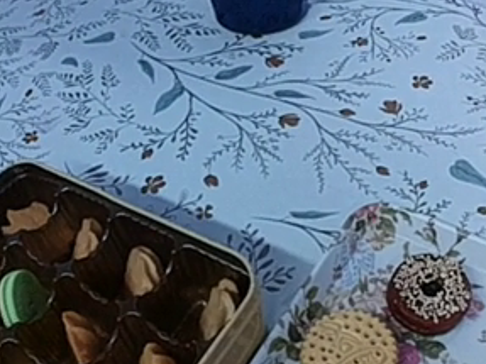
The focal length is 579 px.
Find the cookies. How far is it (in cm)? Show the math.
Pixel: (343, 353)
Edge pixels: (301, 355), (396, 355)
Size in the image = 396 - 301 = 95 px
True size ≈ 4.7 cm
Depth = focal length * true size / size in the image = 579 * 4.7 / 95 = 28.6 cm
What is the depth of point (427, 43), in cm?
44.7
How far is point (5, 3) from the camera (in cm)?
55.8
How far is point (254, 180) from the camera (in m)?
0.367
